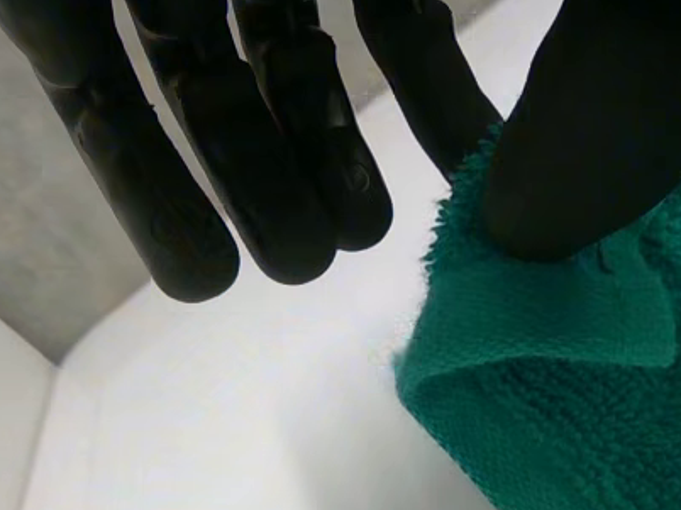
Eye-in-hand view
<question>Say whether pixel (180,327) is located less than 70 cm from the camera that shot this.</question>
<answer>yes</answer>
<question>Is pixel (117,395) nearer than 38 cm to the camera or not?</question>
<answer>no</answer>
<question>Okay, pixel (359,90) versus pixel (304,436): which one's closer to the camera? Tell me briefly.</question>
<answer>Going with pixel (304,436).</answer>
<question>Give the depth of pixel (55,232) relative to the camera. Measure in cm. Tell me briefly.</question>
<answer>The camera is 63.2 cm from pixel (55,232).</answer>
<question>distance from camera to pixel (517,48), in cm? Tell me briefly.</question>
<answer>Depth: 52.7 cm.</answer>
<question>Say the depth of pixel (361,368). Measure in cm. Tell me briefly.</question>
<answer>Maybe 31.6 cm.</answer>
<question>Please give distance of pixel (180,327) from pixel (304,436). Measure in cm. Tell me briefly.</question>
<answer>Estimated: 23.5 cm.</answer>
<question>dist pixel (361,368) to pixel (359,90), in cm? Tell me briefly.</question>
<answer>Straight line: 40.9 cm.</answer>
